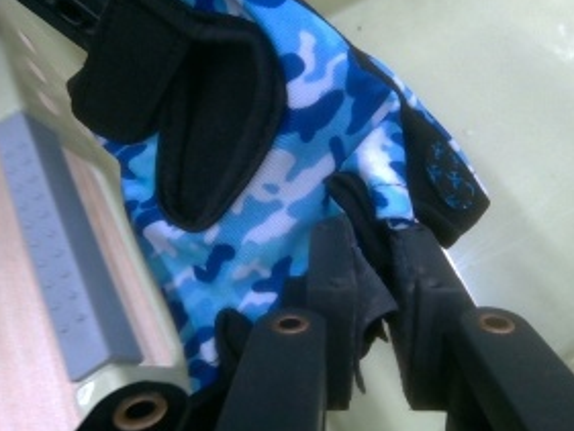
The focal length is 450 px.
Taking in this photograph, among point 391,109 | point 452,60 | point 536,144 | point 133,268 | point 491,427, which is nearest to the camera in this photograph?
point 491,427

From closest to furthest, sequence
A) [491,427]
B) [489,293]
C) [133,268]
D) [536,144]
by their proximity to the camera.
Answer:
1. [491,427]
2. [133,268]
3. [489,293]
4. [536,144]

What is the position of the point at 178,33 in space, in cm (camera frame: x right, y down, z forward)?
(-2.2, -3.7, 9.2)

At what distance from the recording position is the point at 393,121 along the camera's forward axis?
3.50 inches

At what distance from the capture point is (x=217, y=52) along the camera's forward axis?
0.094 meters

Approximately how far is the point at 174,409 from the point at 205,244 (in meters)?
0.047

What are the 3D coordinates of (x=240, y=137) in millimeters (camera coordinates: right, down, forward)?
(-9, -16, 92)

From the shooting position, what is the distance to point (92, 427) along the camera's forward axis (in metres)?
0.054

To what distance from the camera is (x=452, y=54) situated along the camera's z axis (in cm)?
21.2

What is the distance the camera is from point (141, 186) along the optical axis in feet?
0.352

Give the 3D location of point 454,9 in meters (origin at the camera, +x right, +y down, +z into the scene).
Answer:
(0.086, -0.106, 0.221)

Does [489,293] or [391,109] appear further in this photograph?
[489,293]

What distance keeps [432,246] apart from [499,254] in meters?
0.110

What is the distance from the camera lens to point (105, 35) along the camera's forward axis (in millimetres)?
95

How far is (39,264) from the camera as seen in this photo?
0.109 metres

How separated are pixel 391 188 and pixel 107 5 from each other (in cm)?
6.8

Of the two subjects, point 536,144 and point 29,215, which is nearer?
point 29,215

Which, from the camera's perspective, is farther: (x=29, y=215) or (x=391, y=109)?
(x=29, y=215)

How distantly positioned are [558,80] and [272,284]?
0.593 ft

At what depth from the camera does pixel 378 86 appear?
0.087 metres

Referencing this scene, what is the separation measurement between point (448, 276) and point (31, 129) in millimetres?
119

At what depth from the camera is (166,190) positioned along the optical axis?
0.101m

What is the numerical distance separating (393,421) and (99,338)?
0.107 metres
